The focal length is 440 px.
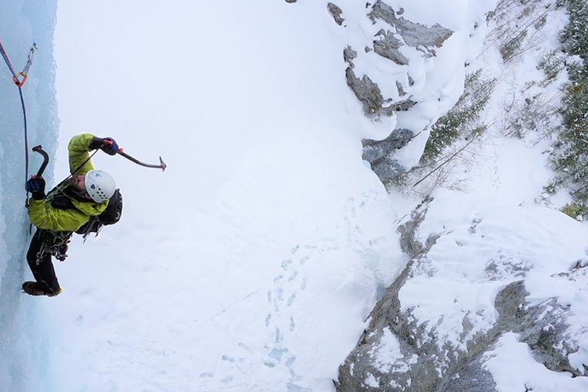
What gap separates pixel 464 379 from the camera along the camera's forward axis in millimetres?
5378

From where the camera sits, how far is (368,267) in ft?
28.8

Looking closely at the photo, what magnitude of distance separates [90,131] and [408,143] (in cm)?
921

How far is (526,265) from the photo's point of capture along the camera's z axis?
6.72 metres

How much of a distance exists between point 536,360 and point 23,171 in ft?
19.0

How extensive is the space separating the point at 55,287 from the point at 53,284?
36 millimetres

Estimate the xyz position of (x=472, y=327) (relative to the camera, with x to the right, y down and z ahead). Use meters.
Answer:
(2.41, 1.78, 6.08)

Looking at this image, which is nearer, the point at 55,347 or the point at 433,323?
the point at 55,347

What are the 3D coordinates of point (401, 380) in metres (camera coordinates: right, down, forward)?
(1.49, 2.58, 6.25)

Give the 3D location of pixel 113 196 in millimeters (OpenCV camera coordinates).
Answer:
(-1889, 7, 4496)

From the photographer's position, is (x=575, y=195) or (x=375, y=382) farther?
(x=575, y=195)

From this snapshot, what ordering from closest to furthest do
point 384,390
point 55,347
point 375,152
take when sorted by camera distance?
point 55,347 < point 384,390 < point 375,152

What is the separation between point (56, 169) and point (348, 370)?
5414 mm

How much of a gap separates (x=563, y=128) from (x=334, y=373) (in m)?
15.8

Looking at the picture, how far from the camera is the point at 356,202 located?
976 cm

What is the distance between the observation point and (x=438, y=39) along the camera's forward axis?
10.8 meters

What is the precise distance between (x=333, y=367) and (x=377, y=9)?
322 inches

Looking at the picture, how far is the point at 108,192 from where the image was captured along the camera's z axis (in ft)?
12.9

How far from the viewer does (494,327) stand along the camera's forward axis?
5940 millimetres

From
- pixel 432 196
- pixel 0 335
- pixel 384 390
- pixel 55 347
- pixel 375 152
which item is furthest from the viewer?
pixel 375 152

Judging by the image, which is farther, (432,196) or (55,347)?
(432,196)

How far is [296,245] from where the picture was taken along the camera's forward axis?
8140mm

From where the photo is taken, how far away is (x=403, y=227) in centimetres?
999
